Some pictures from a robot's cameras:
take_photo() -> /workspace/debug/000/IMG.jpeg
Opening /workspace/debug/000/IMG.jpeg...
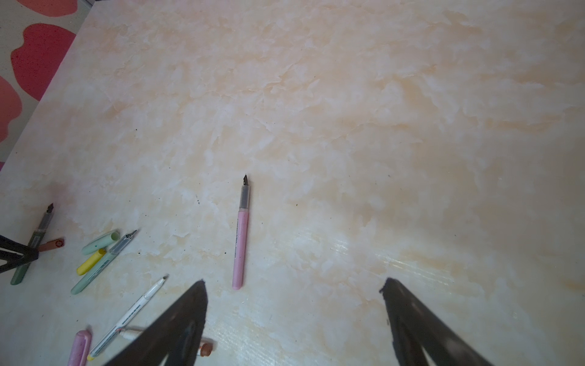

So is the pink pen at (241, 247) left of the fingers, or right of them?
left
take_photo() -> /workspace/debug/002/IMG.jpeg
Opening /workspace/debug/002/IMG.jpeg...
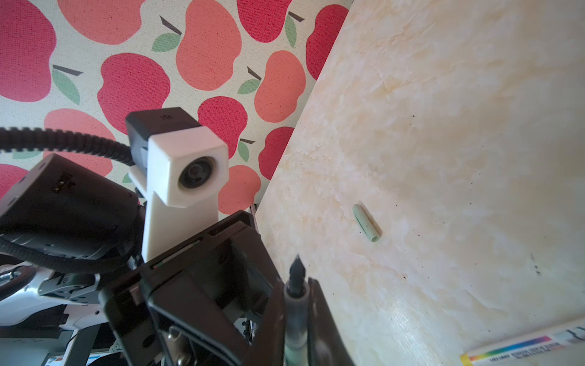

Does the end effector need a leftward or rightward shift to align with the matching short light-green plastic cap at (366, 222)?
right
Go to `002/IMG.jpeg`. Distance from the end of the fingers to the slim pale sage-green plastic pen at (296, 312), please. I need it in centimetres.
1.7 cm
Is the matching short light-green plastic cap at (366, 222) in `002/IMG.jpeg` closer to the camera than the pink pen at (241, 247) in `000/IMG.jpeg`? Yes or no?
no
